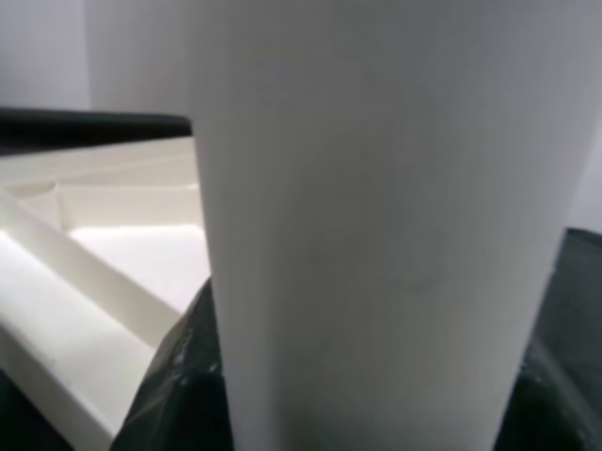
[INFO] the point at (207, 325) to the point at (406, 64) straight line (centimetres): 5.0
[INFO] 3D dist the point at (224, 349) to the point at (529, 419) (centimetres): 4.9
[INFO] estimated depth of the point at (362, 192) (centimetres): 4.9
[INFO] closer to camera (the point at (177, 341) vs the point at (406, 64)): point at (406, 64)
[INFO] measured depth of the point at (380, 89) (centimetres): 4.4
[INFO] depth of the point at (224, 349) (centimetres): 6.0
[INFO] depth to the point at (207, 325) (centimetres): 6.5
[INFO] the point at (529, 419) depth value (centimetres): 5.9
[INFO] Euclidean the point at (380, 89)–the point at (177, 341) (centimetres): 5.0
